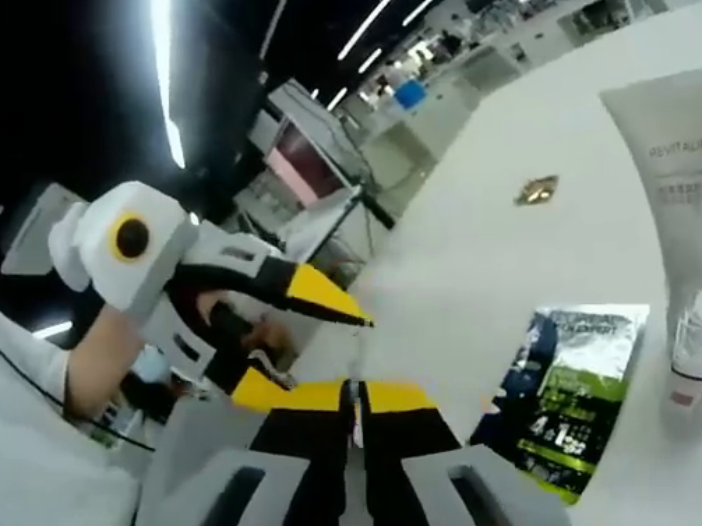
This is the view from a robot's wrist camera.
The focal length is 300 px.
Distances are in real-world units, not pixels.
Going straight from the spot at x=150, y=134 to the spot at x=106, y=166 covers 0.62 m.
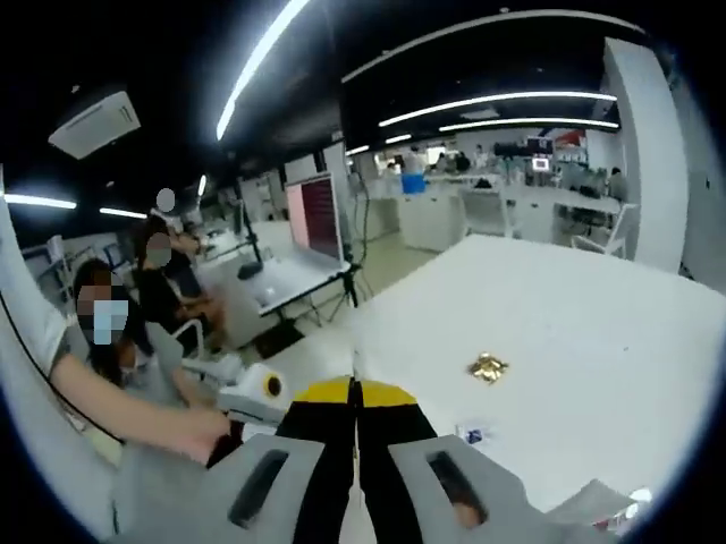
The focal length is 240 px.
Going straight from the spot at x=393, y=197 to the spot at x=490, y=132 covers 2.83 m.
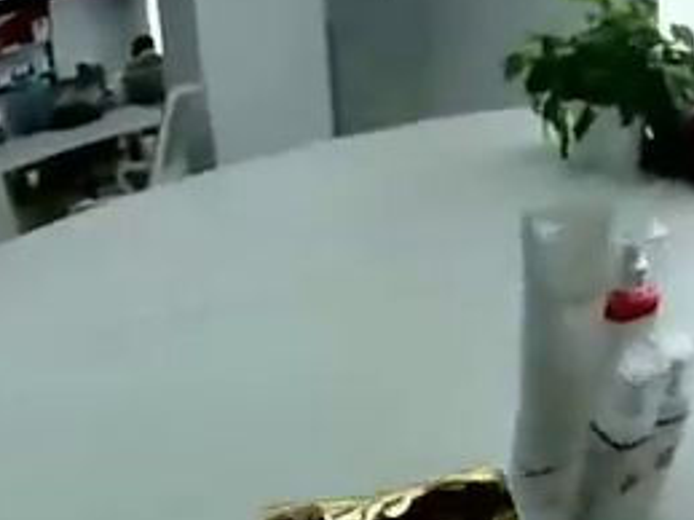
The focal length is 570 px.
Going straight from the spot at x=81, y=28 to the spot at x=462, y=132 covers 4.81 m.
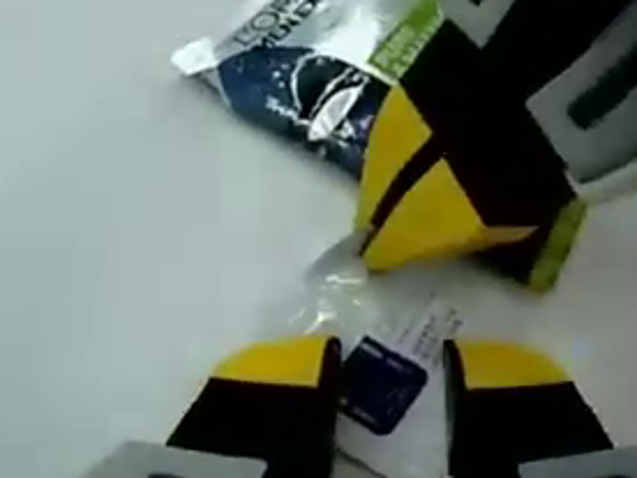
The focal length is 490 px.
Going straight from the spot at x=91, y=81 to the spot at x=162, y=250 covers 0.09 m.
